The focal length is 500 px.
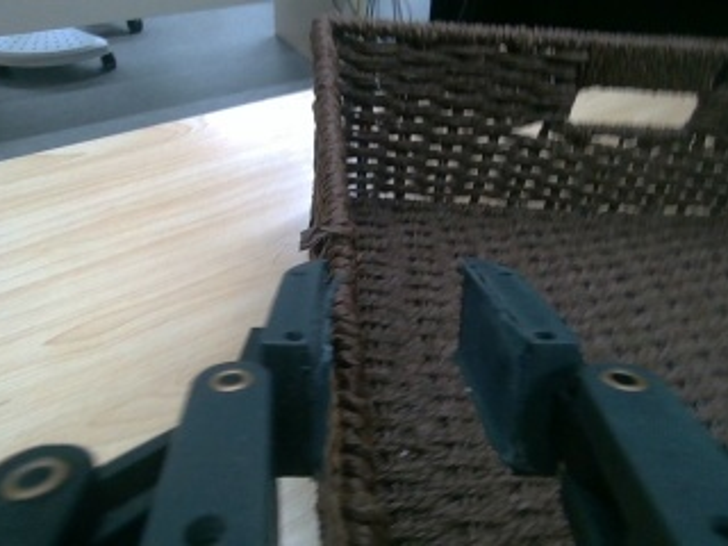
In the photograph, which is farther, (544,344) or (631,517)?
(544,344)

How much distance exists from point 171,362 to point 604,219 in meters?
0.271

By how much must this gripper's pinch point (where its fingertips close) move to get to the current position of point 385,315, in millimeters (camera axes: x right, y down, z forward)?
(5, 13, 125)

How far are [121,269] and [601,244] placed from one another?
28.2 centimetres

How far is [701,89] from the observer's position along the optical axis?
28.3 cm

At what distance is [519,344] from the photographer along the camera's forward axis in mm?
76

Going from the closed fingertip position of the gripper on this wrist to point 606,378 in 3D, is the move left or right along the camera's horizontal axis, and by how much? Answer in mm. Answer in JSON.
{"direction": "right", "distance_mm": 28}

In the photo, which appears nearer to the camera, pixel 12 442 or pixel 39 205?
pixel 12 442

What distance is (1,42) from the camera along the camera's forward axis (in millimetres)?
1536

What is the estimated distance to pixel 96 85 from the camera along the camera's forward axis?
1.608m

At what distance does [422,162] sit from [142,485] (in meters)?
0.258

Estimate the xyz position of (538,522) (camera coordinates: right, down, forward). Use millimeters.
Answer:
(65, 93, 186)

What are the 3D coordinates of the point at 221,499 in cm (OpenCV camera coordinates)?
(-1.4, 2.3, 4.9)

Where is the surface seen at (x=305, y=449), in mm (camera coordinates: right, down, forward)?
(-9, 27, 76)

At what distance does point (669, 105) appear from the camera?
0.496 meters

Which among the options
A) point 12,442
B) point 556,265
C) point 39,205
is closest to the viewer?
point 12,442

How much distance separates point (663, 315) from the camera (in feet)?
0.870

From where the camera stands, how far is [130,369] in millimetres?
235

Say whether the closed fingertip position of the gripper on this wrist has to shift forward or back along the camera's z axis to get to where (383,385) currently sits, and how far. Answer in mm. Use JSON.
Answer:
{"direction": "forward", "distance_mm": 105}

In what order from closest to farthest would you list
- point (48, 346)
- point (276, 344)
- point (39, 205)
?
1. point (276, 344)
2. point (48, 346)
3. point (39, 205)

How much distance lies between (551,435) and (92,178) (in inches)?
13.78

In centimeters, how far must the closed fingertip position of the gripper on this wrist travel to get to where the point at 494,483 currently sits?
11.9

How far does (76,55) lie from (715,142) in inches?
72.38

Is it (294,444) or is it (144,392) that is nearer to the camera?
(294,444)

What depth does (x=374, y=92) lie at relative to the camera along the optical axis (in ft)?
0.877

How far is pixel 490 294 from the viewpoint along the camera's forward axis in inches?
3.49

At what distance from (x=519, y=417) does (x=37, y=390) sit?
0.754 ft
